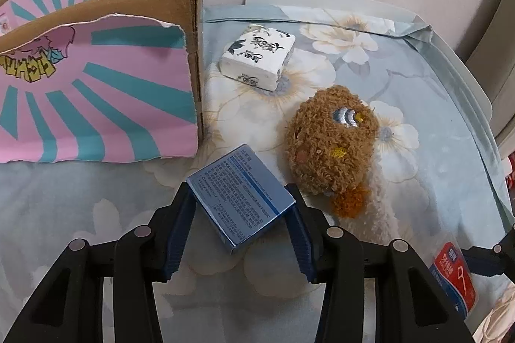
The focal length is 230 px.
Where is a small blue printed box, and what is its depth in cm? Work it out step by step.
Location: (239, 201)
Endpoints: (208, 216), (271, 173)
Size in the image = √((271 − 208)² + (216 − 173)²) = 76 px
Physical size ≈ 3.3 cm
Depth = focal length × physical size / size in the image = 230 × 3.3 / 76 = 10.0 cm
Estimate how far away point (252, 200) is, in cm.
9.3
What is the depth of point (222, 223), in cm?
8.9
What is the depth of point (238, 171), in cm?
10.1
